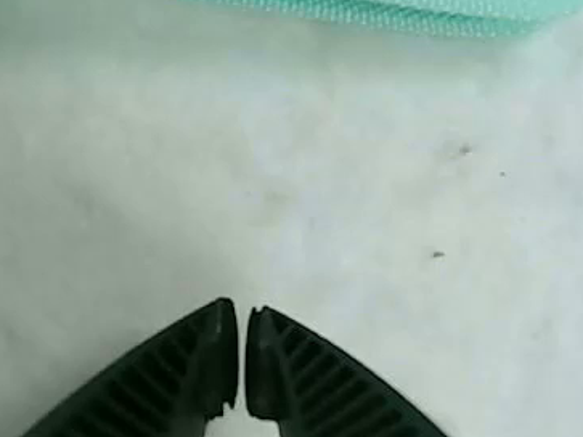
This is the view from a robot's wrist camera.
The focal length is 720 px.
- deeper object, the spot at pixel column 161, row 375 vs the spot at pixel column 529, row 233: spot at pixel column 529, row 233
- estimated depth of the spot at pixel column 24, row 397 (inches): 5.9
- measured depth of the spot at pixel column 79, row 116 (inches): 6.2
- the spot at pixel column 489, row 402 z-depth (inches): 6.7
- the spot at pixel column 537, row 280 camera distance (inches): 6.8
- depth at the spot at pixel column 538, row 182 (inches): 6.9
